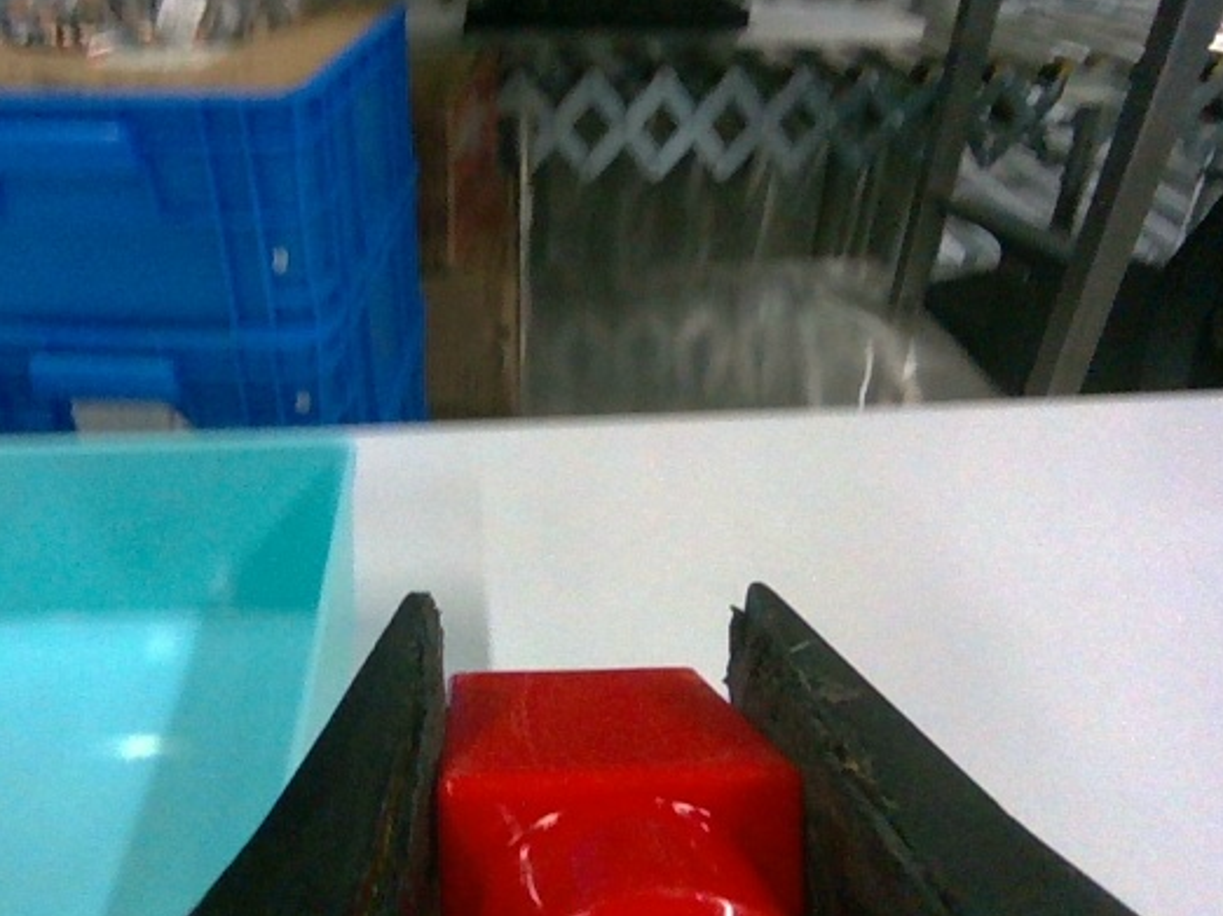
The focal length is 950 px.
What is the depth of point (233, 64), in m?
0.704
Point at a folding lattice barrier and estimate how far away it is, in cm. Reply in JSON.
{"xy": [718, 148], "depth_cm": 149.6}
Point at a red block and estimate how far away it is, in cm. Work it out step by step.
Pixel: (612, 811)
Endpoints: (439, 816), (802, 816)
Apparent span = 802 − 439 = 363 px
Actual span ≈ 3.0 cm
Depth = focal length × actual span / apparent span = 950 × 3.0 / 363 = 7.9 cm
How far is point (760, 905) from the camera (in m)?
0.068
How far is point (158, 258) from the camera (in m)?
0.621
